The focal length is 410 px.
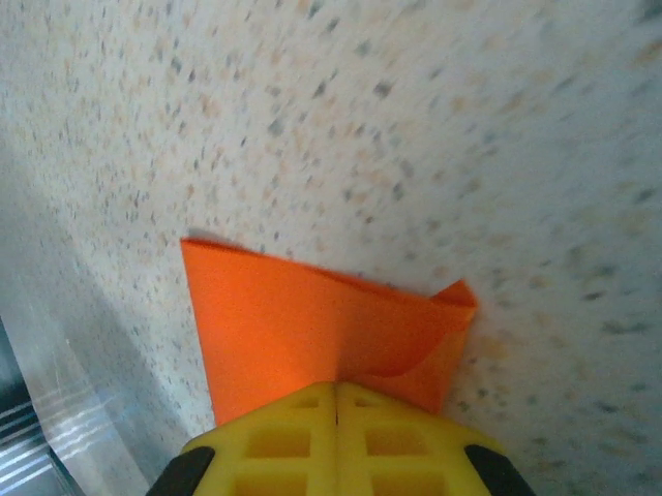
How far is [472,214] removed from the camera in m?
0.06

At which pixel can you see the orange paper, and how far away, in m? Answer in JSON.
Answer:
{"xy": [311, 315], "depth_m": 0.092}

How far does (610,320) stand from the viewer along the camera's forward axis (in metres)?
0.05

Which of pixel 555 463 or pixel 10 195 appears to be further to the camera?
pixel 10 195

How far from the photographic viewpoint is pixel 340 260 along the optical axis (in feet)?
0.27

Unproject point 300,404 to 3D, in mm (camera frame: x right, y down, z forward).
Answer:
(-6, 30, 79)

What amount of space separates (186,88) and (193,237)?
4.2cm

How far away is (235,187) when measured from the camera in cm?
10.1

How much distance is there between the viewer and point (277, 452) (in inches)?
2.86

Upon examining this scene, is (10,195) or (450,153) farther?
(10,195)

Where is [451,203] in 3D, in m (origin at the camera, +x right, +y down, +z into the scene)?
(0.019, -0.008, 0.063)

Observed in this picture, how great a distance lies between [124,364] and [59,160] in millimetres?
106

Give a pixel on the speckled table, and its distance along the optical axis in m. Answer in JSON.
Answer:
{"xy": [414, 124], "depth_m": 0.064}

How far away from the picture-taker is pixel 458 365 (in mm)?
70

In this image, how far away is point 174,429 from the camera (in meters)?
0.18

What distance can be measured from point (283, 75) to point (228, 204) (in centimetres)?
3.8

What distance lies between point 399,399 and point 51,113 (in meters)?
0.19

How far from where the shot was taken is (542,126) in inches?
2.04

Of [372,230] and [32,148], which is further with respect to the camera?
[32,148]
